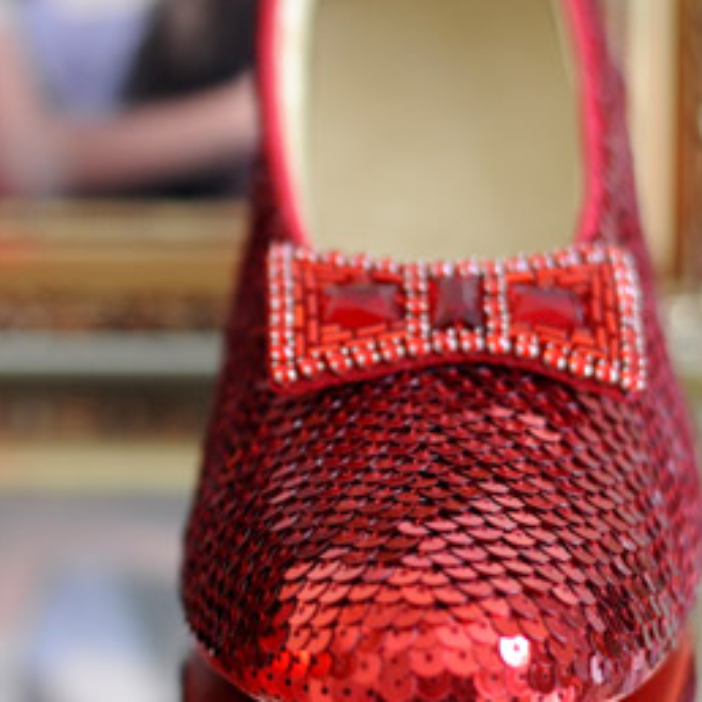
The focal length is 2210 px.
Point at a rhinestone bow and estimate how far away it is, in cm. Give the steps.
Location: (455, 316)
Opposite edges: (270, 314), (640, 316)
Size in pixels = sqrt((640 - 270)^2 + (316 - 314)^2) = 370 px
Actual size ≈ 6.0 cm
Depth = focal length * actual size / size in pixels = 2210 * 6.0 / 370 = 35.8 cm
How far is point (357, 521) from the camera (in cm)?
33.0
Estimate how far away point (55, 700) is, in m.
0.37
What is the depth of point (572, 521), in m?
0.33
